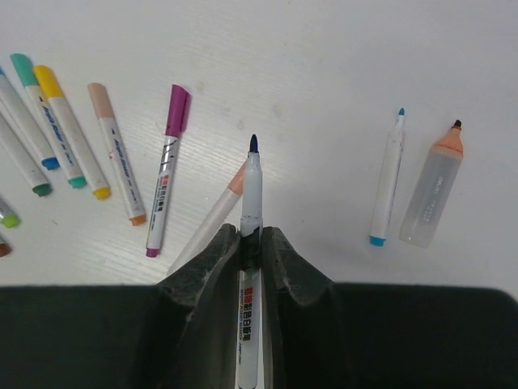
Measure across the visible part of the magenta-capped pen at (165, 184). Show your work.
True size ≈ 13.8 cm
Edge pixels: (153, 256), (182, 88)
Size in the image = √((182 - 153)² + (256 - 88)²) = 170 px
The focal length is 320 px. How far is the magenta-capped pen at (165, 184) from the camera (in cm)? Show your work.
Distance from the camera = focal length · true size / size in the image = 320 · 13.8 / 170 = 26.0 cm
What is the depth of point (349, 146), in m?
0.257
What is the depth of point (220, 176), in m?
0.262
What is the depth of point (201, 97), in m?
0.263
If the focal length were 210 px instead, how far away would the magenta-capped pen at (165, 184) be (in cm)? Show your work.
Distance from the camera = focal length · true size / size in the image = 210 · 13.8 / 170 = 17.0 cm
